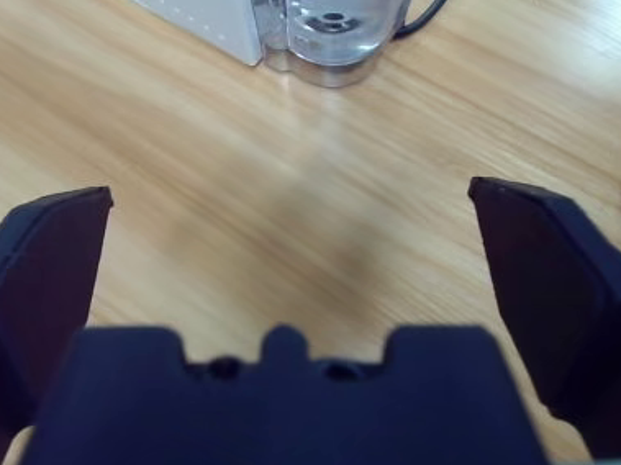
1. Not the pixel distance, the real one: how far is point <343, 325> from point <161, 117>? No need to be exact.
172 mm.
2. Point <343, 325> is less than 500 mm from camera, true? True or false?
True.
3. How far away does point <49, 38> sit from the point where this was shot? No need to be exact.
318 mm.
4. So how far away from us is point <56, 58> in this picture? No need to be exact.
315 mm.
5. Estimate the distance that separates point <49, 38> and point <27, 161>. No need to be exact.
90 mm.
